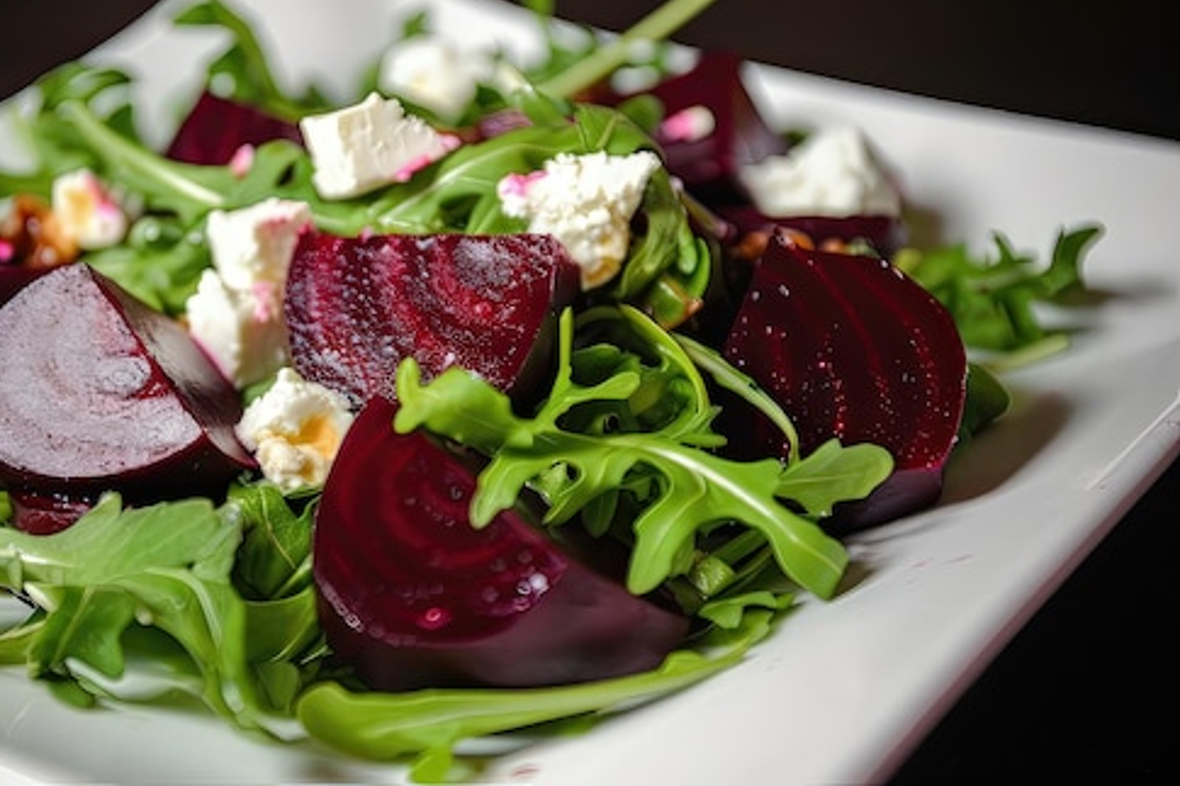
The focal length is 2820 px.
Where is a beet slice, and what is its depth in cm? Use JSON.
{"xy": [461, 580], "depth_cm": 40.3}
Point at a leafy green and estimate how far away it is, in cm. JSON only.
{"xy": [643, 458], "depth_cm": 41.5}
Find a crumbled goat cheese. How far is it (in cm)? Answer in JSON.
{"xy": [246, 288], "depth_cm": 47.0}
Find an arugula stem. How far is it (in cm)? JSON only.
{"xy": [638, 35], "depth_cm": 56.8}
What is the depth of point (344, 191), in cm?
47.7
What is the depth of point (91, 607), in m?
0.408
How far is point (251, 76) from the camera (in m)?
0.578
